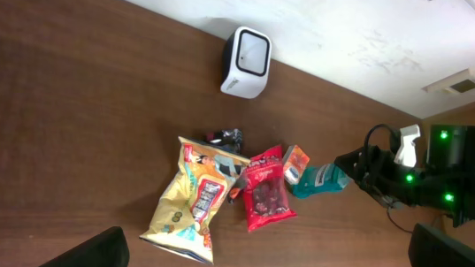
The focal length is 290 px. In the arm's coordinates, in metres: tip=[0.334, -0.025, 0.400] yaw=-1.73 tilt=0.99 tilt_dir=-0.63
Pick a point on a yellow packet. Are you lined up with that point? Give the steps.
Yellow packet: pixel (192, 199)
Spot straight below the gripper: (107, 250)
Error right in the picture ≈ 0.105 m
Error up in the picture ≈ 0.082 m
Picture right, in the arm's axes = (cos(yaw), sin(yaw)) = (cos(-1.73), sin(-1.73)) = (-0.159, -0.987)
Picture up, in the arm's axes = (-sin(yaw), cos(yaw)) = (0.987, -0.159)
Move = error right * picture right + error up * picture up = 0.105 * (-0.159, -0.987) + 0.082 * (0.987, -0.159) = (0.064, -0.117) m
New position = tip + move = (0.334, -0.025) + (0.064, -0.117) = (0.398, -0.142) m
Length of the move = sqrt(0.064^2 + (-0.117)^2) = 0.133 m
Lined up (within 0.02 m)? 0.133 >= 0.02, so no
